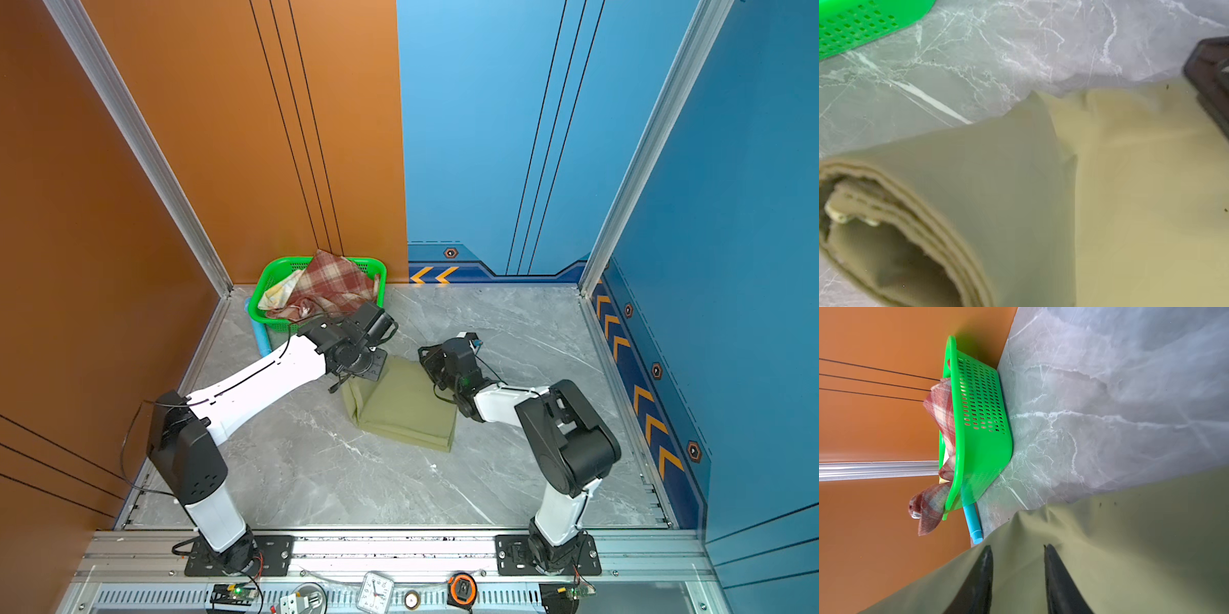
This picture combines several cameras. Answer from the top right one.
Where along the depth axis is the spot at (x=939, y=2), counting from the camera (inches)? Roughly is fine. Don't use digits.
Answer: Eleven inches.
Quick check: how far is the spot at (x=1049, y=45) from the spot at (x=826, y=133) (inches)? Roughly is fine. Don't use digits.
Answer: Seven inches.
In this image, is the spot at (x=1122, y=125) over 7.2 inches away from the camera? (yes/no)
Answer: Yes.
